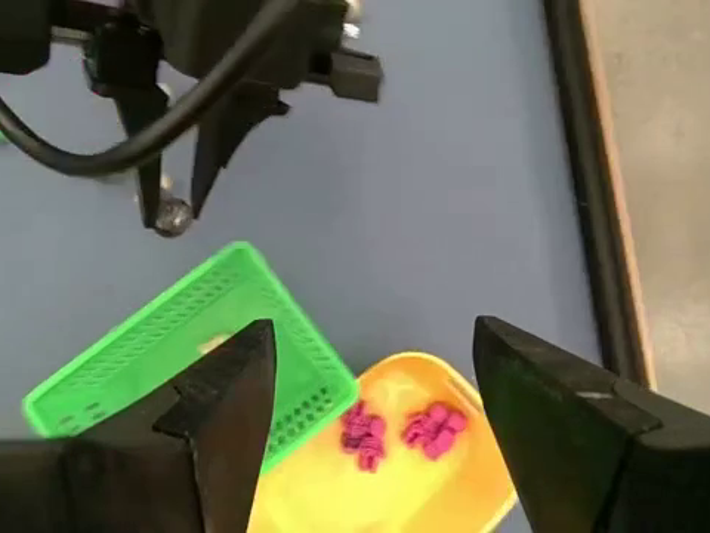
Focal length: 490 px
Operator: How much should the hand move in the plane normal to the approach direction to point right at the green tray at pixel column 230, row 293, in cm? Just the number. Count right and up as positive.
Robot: (-7.5, -7.6)
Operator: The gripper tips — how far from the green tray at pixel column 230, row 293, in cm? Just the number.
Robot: 22.5
